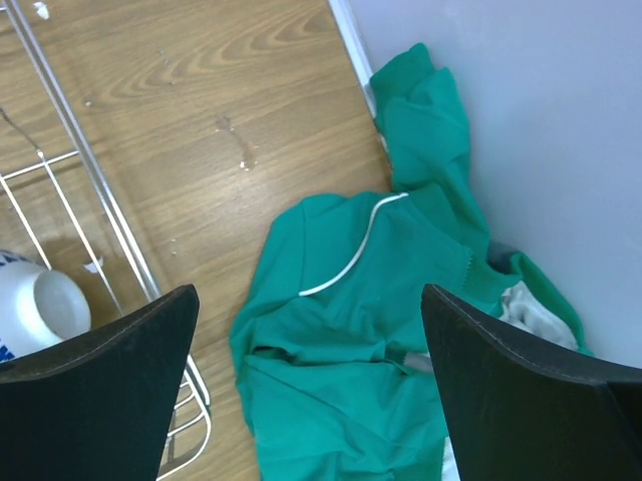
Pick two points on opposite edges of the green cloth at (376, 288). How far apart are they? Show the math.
Physical size ~ 24.1 cm
Endpoints: (234, 363), (487, 231)
Apparent size = sqrt((487 - 234)**2 + (363 - 231)**2) = 285 px
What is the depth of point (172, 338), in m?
0.124
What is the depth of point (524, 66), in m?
0.263
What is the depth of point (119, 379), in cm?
9.3
